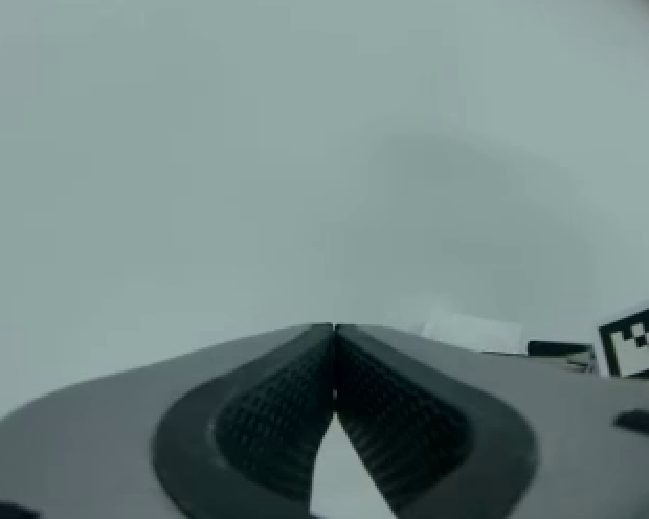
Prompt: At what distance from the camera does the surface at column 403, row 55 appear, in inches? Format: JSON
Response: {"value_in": 14.9}

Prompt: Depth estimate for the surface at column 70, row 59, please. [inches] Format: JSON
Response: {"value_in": 10.5}

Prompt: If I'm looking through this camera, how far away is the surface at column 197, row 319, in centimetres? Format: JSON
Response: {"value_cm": 33.0}

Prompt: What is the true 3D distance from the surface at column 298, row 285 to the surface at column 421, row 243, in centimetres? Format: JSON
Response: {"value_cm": 16.2}

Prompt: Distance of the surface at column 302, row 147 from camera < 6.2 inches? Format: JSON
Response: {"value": false}

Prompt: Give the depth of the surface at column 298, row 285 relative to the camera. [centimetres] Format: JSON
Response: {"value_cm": 35.5}

